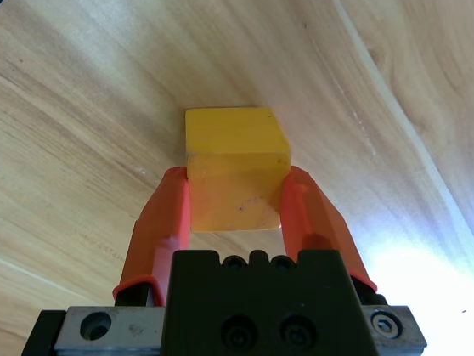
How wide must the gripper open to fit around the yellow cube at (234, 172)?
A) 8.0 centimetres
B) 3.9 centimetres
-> B)
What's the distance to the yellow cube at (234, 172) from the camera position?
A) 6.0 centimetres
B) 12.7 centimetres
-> B)
